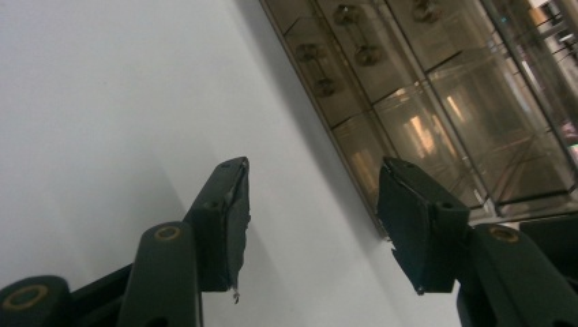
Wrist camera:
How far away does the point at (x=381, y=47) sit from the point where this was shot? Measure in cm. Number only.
15.7

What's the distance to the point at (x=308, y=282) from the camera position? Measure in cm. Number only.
15.5

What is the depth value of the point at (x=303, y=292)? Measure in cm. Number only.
15.2

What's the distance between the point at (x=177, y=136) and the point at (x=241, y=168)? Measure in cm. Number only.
6.1

